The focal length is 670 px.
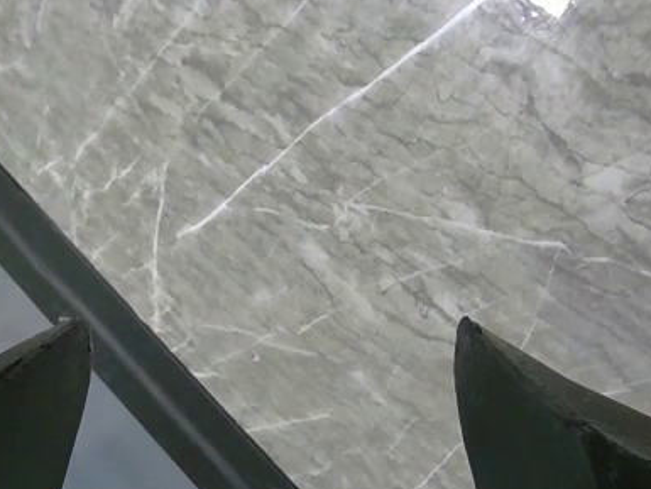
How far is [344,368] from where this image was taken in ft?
1.107

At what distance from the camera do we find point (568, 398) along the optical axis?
99 millimetres

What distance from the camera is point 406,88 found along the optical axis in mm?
243

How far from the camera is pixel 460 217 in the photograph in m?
0.252

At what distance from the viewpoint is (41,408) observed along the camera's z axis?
118mm

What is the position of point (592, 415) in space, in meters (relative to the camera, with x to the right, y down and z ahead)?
(0.036, 0.023, 0.092)

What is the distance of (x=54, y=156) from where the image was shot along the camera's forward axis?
0.437 meters

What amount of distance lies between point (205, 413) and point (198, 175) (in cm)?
19.1

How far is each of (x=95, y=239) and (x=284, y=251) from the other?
0.614ft

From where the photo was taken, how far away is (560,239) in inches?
9.08

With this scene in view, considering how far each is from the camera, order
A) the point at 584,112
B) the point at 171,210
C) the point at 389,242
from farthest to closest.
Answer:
1. the point at 171,210
2. the point at 389,242
3. the point at 584,112

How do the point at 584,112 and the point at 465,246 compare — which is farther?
the point at 465,246

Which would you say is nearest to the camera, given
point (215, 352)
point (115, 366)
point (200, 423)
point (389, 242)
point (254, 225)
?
point (389, 242)

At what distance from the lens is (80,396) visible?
5.47 inches

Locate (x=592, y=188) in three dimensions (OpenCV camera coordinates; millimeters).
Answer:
(85, -18, 216)

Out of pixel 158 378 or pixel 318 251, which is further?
pixel 158 378

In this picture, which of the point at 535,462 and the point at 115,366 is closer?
the point at 535,462

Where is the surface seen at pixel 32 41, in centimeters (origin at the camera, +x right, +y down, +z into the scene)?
(-17.7, -12.2, 39.2)

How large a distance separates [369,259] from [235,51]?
108 mm

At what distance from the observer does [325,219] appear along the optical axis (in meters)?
0.299

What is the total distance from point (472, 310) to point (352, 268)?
0.059m

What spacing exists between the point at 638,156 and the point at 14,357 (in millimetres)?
179

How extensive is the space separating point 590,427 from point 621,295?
152mm
